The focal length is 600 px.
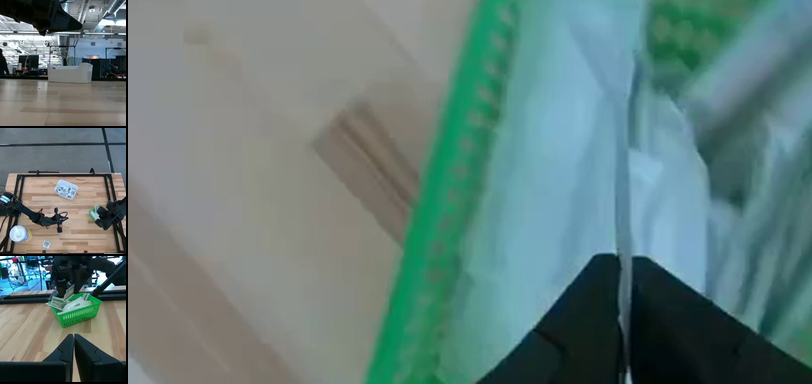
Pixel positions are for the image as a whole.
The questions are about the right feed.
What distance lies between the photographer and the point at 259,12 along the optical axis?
8.09 inches

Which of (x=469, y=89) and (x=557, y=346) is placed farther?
(x=469, y=89)

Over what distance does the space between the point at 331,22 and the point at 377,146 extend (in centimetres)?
4.3

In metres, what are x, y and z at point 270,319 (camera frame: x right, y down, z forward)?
(-0.063, 0.041, 0.209)

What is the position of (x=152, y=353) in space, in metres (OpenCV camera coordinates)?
(-0.101, 0.052, 0.215)

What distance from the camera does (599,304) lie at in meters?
0.083

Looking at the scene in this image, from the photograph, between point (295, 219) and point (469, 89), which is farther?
point (295, 219)

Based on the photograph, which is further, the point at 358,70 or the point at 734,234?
the point at 358,70

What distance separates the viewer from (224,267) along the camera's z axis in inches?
8.30

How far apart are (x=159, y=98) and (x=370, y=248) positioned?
0.273ft

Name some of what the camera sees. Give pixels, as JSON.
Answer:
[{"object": "thin white packet", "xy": [625, 146]}]

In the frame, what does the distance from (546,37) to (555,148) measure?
0.028 m

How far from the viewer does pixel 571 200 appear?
146mm

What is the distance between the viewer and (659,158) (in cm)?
14.2

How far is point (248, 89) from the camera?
0.679 feet

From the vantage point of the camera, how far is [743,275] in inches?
5.66

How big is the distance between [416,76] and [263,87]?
49mm

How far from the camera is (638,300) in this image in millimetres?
87
